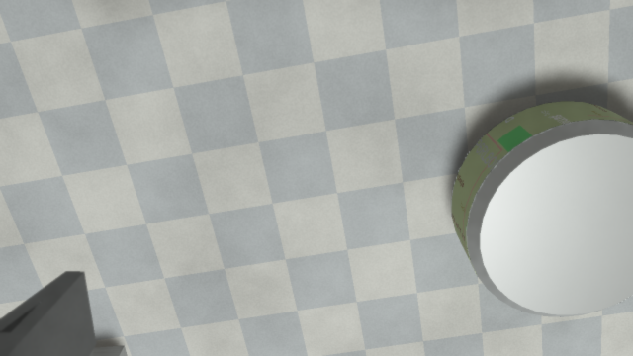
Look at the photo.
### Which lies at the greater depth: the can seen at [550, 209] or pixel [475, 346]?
pixel [475, 346]

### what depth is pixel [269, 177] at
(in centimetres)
roughly 23.7 cm

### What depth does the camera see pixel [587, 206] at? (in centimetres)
roughly 20.4 cm

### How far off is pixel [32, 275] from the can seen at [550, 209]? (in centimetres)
roughly 22.8 cm

